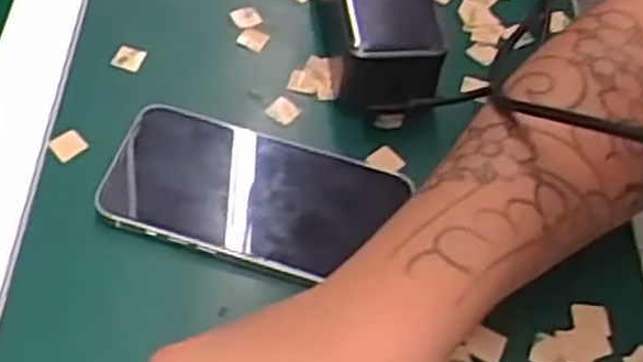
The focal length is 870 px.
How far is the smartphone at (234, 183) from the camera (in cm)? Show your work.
Edge pixels: (115, 155), (376, 230)
Physical span across the line of sight ≈ 13.4 cm
Apparent span = √((376 − 115)² + (230 − 155)²) = 272 px
Distance = focal length × physical span / apparent span = 870 × 13.4 / 272 = 42.9 cm
